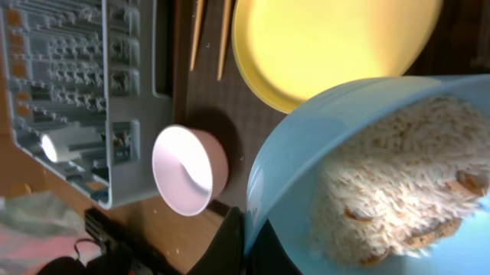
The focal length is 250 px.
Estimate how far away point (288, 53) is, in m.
0.265
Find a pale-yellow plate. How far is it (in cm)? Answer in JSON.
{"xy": [314, 44], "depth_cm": 24.8}
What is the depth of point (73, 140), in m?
0.460
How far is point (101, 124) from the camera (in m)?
0.500
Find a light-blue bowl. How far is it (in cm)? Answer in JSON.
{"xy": [344, 109], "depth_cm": 8.3}
